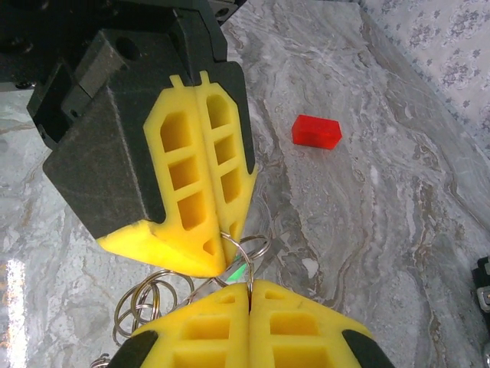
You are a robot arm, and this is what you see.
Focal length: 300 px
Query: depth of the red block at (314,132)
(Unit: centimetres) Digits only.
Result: 39
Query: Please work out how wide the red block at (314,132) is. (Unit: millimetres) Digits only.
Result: 39
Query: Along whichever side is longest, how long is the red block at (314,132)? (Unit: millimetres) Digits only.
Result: 68
